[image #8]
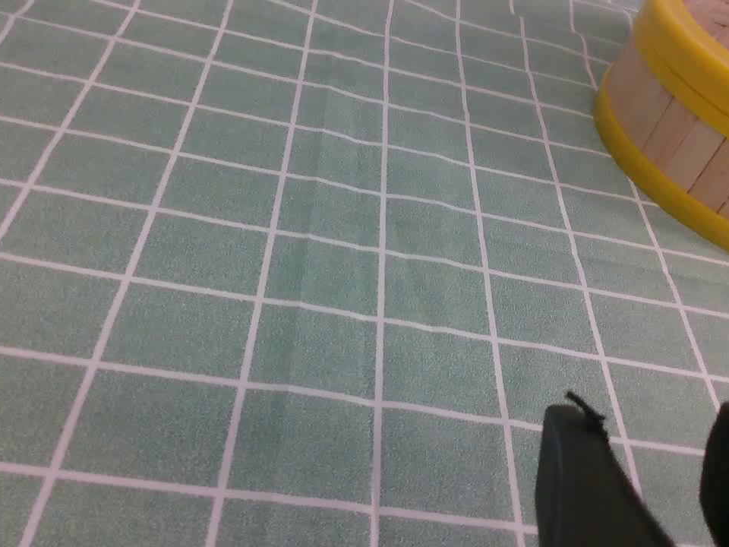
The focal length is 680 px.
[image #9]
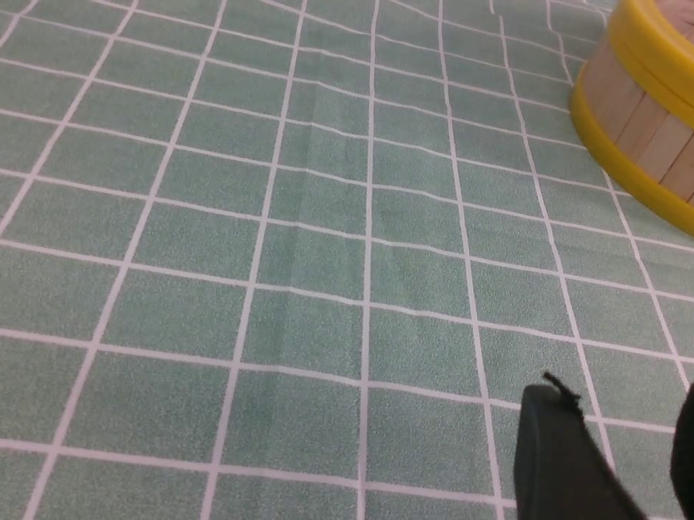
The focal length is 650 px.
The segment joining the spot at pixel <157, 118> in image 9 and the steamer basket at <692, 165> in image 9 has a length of 27.8 centimeters.
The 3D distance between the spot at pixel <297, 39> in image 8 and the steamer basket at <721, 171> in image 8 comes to 24.5 centimeters.
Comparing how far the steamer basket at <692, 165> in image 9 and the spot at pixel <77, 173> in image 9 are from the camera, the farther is the steamer basket at <692, 165> in image 9.
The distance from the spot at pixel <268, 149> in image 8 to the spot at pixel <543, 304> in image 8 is 14.8 centimeters.
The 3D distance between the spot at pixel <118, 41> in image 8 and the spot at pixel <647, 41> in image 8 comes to 28.2 centimeters.
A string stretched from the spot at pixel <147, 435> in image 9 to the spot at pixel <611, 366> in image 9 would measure 19.1 centimeters.
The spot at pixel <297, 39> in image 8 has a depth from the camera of 40.8 centimeters.
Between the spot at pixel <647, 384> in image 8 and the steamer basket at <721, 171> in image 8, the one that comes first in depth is the spot at pixel <647, 384> in image 8.
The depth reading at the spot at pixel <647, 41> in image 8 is 37.1 centimeters.
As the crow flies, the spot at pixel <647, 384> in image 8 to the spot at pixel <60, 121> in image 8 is 27.7 centimeters.
